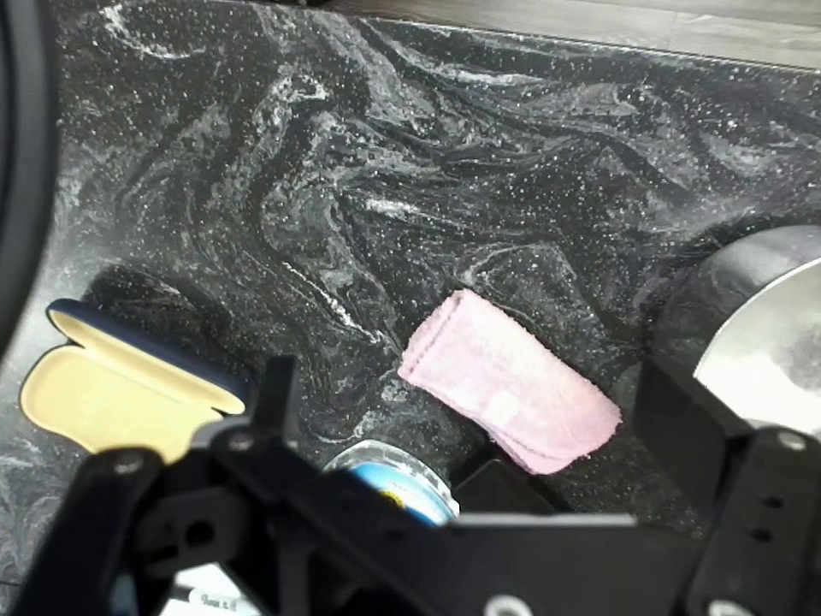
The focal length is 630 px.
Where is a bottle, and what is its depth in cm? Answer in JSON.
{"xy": [433, 480], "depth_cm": 47.5}
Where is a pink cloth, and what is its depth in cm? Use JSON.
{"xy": [510, 386], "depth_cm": 43.7}
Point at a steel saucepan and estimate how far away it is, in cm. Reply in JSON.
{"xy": [813, 334], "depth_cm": 42.3}
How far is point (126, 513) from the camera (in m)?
0.094
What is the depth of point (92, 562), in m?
0.085
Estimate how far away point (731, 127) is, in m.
0.390
